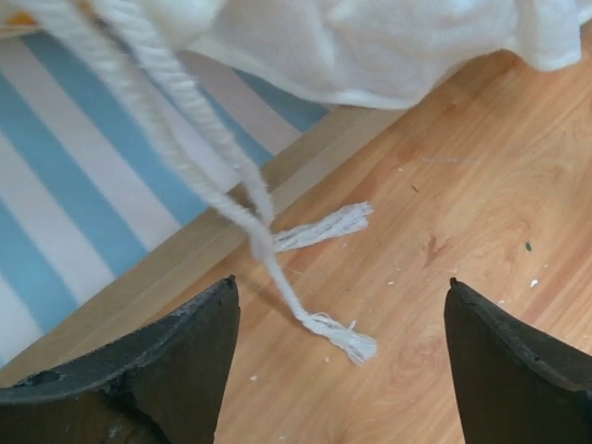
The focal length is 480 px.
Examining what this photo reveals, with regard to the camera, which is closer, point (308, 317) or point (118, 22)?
point (118, 22)

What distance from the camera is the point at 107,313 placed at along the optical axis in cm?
19.9

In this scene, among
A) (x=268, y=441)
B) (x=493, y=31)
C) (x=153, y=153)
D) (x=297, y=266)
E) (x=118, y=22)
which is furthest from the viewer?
(x=297, y=266)

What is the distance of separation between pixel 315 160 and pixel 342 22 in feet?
0.217

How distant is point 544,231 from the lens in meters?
0.314

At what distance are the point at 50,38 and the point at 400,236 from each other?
0.244 m

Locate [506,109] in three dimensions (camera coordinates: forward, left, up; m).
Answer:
(0.345, -0.158, 0.085)

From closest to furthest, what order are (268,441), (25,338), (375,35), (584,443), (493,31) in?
(584,443) → (375,35) → (493,31) → (25,338) → (268,441)

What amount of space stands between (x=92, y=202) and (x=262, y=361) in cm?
13.8

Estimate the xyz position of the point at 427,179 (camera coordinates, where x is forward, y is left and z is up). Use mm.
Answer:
(333, -94, 31)

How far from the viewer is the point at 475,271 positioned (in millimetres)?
310

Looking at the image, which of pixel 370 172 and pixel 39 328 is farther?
pixel 370 172

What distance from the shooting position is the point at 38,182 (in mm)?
260

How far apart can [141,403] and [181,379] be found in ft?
0.061

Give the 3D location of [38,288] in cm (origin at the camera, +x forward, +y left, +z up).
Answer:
(23.9, 12.2, -3.2)

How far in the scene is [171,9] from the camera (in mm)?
126

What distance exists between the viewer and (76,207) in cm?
25.5

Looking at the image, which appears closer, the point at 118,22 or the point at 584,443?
the point at 584,443

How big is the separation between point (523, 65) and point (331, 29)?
254 mm

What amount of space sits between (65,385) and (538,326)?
29.8cm

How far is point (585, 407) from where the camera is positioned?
0.195ft

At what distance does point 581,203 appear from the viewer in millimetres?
318

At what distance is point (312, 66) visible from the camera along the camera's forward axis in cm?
18.0
